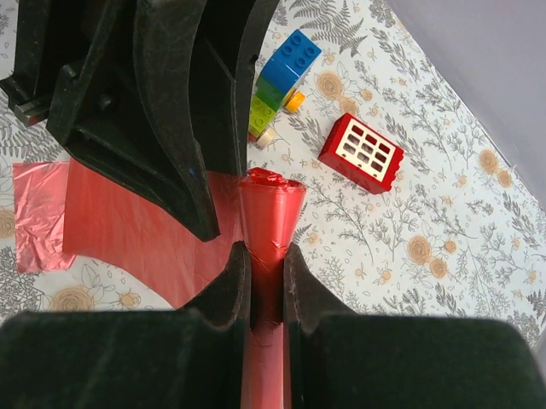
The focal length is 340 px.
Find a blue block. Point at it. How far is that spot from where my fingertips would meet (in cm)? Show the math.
Where the fingertips would meet: pixel (270, 251), depth: about 14.9 cm
Blue block: pixel (296, 54), depth: about 31.0 cm
Forward = object depth - fingertip depth = 31.0 - 14.9 = 16.1 cm
Right of the fingertips: about 2.3 cm
Down from the fingertips: about -16.2 cm
Straight-line distance = sqrt(forward^2 + right^2 + down^2) = sqrt(16.1^2 + 2.3^2 + (-16.2)^2) = 23.0 cm
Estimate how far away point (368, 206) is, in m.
0.46
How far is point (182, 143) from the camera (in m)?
0.12
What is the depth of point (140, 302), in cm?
35.7
